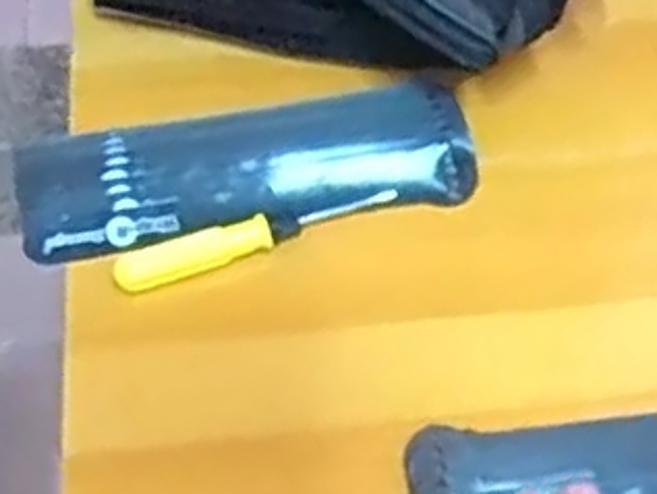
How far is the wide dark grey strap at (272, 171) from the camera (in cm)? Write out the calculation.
Endpoints: (18, 209), (471, 138)
Physical size ≈ 20.9 cm
Size in the image = √((471 - 18)² + (209 - 138)²) = 459 px
Focal length ≈ 1230 px
Distance from the camera = focal length × physical size / size in the image = 1230 × 20.9 / 459 = 56.0 cm
